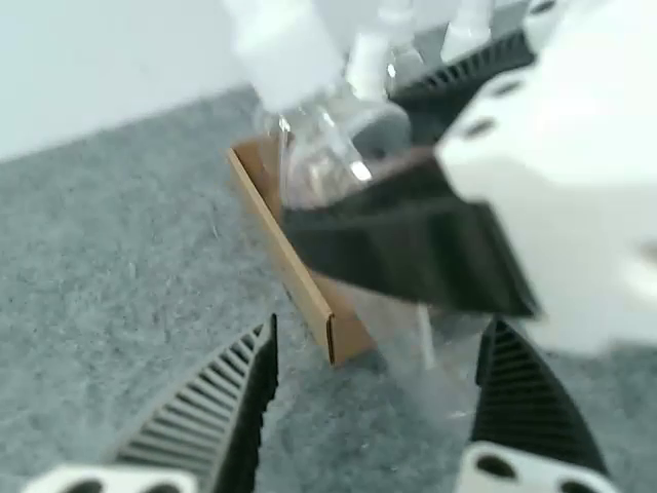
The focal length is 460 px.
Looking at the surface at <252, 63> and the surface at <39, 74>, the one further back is the surface at <39, 74>.
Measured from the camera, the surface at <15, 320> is 281 mm away.
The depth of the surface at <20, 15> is 348 mm.
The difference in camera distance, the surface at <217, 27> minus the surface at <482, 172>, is 350 mm.
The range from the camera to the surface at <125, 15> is 379 mm.
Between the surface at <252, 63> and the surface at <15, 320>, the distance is 248 mm.
